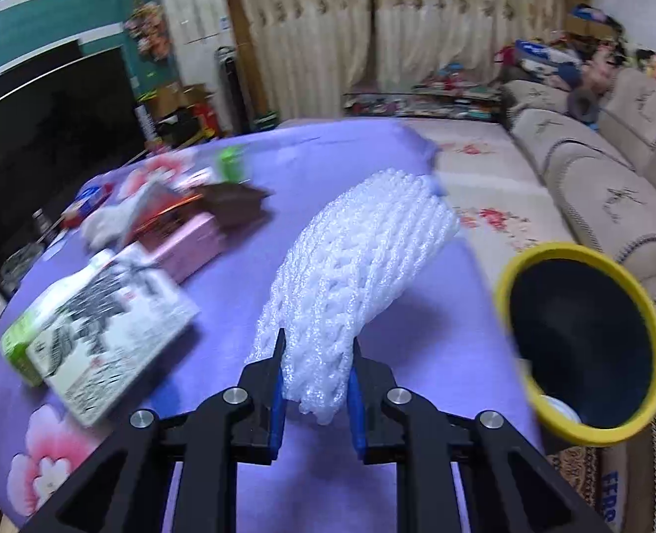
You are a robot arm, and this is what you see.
When the surface at (343, 469) and the printed carton at pixel (113, 331) are compared by distance to the camera, the closer is the surface at (343, 469).
The surface at (194, 287) appears at a camera distance of 24.3 centimetres.
In this image, the depth of the surface at (420, 438) is roughly 6.1 centimetres.
The depth of the surface at (317, 98) is 253.0 centimetres.
The distance from the surface at (351, 470) to the printed carton at pixel (113, 331) is 16.9 centimetres.
When the surface at (334, 84) and the surface at (351, 470) are compared by distance to the camera, the closer is the surface at (351, 470).
Measured from the camera, the surface at (418, 104) is 211.2 centimetres away.
The actual distance between the surface at (317, 98) and the surface at (420, 438) is close to 294.6 centimetres.
